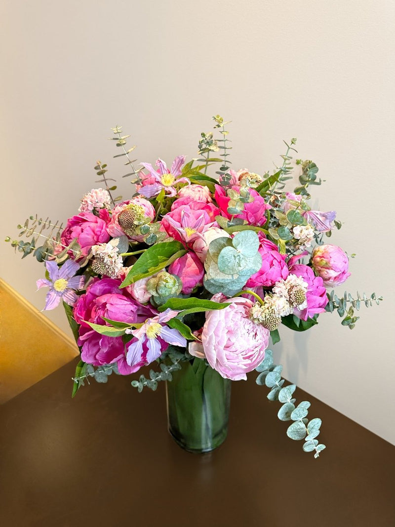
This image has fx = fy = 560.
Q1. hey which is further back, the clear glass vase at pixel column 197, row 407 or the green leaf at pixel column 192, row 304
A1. the clear glass vase

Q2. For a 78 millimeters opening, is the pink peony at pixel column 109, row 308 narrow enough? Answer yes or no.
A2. no

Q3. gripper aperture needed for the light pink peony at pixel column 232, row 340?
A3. about 96 millimeters

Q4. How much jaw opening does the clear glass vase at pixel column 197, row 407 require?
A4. about 104 millimeters

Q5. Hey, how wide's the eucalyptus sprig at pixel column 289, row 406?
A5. about 43 millimeters

